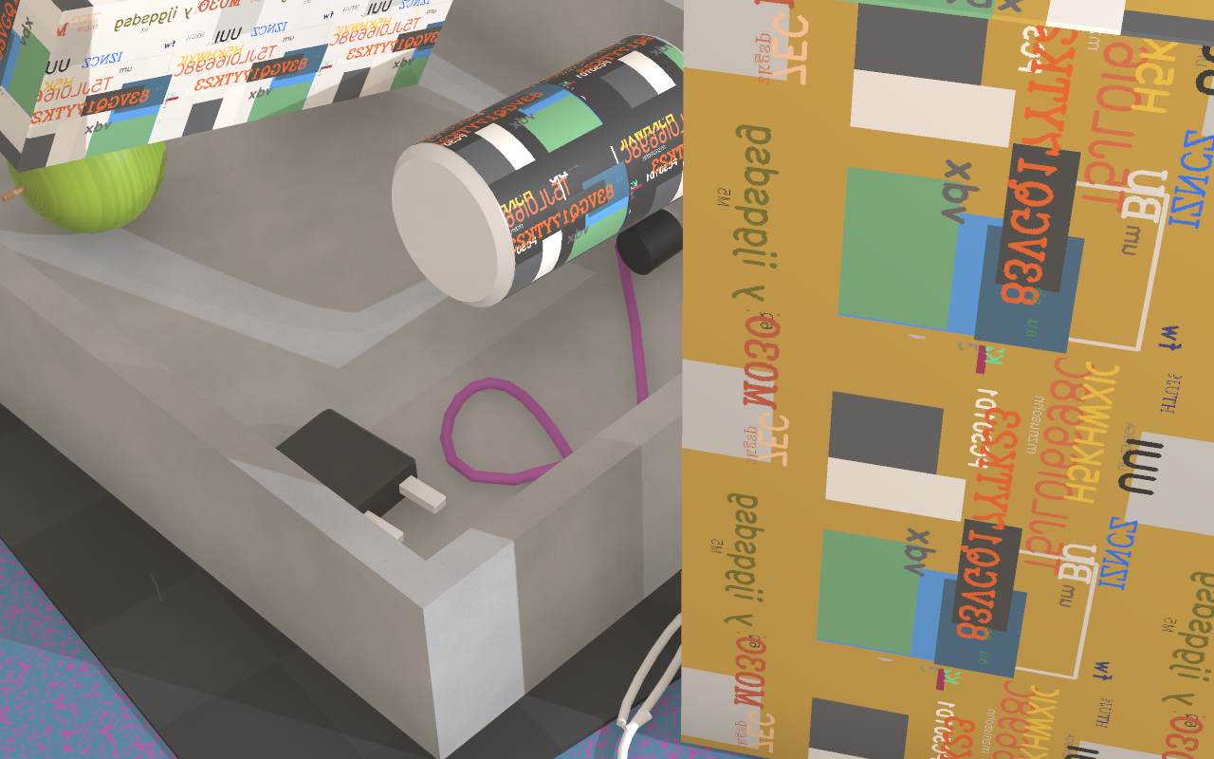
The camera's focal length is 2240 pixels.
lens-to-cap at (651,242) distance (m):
0.88
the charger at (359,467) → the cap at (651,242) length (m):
0.16
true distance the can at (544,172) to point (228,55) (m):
0.14
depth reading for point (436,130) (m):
0.97
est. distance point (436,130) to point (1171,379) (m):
0.46
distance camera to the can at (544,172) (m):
0.82
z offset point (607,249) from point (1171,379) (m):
0.33
